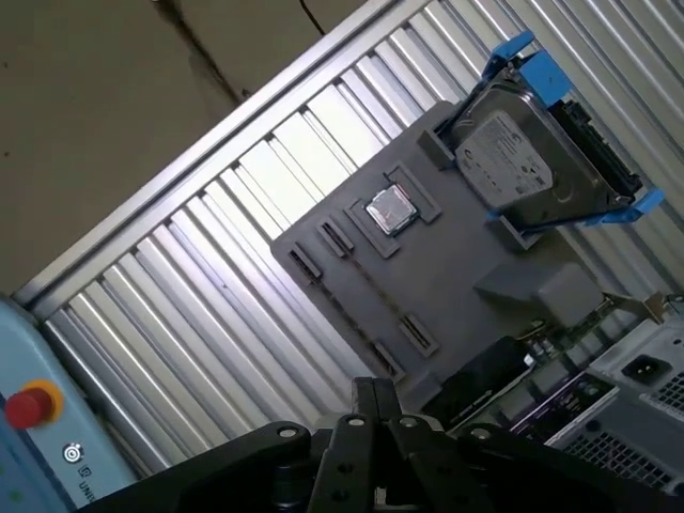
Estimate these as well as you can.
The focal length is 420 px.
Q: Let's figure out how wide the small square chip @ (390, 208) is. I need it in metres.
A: About 0.034 metres
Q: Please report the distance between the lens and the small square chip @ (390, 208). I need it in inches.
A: About 14.0 inches
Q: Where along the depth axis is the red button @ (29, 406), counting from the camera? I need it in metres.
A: About 0.319 metres
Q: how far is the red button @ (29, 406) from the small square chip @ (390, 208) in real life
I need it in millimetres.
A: About 322 millimetres
